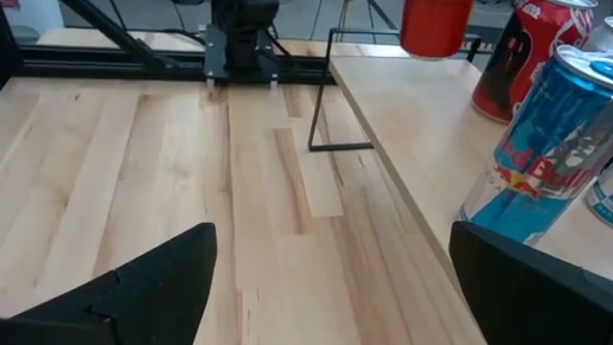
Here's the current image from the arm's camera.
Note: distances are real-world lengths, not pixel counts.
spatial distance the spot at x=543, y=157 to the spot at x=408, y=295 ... 9.5 inches
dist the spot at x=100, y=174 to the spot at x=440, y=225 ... 15.6 inches
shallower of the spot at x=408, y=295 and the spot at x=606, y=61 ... the spot at x=606, y=61
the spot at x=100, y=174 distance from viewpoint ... 18.3 inches
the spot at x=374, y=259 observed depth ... 17.1 inches
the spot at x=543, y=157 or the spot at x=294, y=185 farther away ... the spot at x=294, y=185
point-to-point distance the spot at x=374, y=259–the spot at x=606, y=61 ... 11.5 inches
